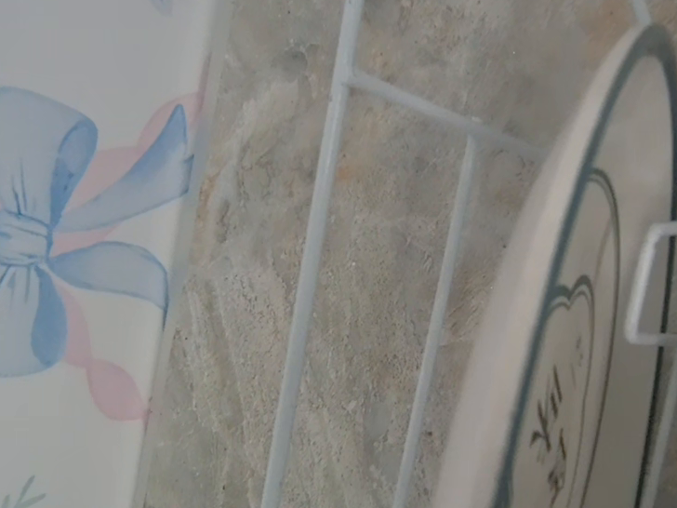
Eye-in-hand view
What distance separates the spot at (x=86, y=407) from the camera? ~0.392 m.
Give the depth of the spot at (x=347, y=236) relative to the camera. ~0.300 m.
In three-dimensional space, how far apart are the spot at (x=318, y=420) and the spot at (x=347, y=236)? ~0.084 m.
Distance of the spot at (x=414, y=186) from the lens? ~0.277 m.
Give me the depth of the spot at (x=318, y=420). ~0.303 m.
What's the spatial distance between the spot at (x=661, y=71) and the spot at (x=300, y=81)? ~0.227 m.
Can you tell me which is farther away, the spot at (x=661, y=71) or the spot at (x=54, y=481)? The spot at (x=54, y=481).
Quick check: how far is the spot at (x=414, y=186) from the spot at (x=86, y=407)? ~0.245 m.
